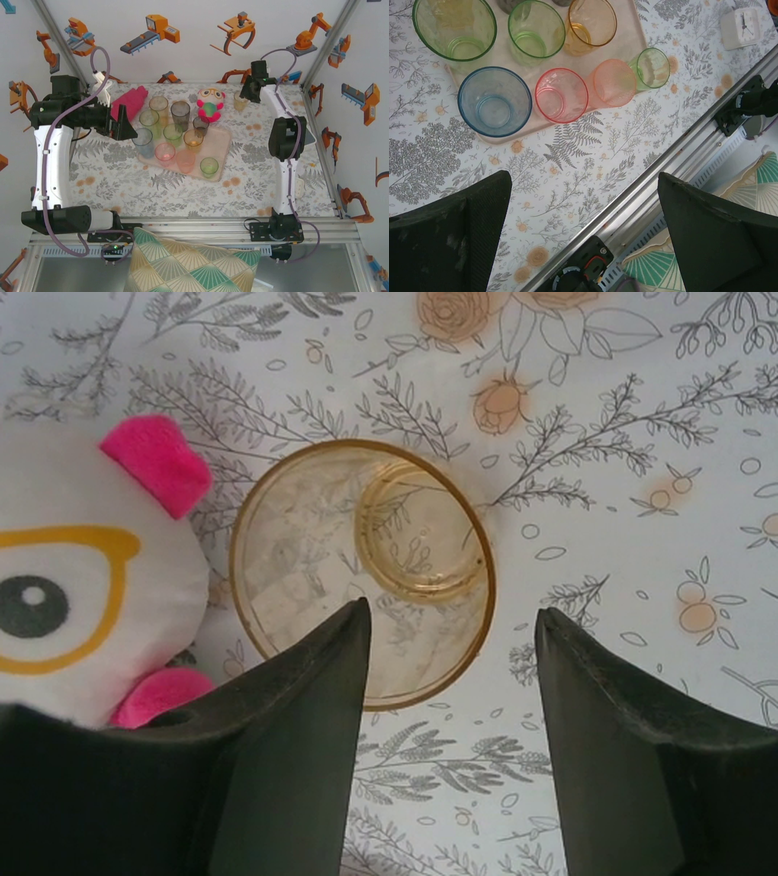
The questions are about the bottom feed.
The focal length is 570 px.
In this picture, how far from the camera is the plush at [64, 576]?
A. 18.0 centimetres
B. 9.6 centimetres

A

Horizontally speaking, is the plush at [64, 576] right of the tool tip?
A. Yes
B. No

B

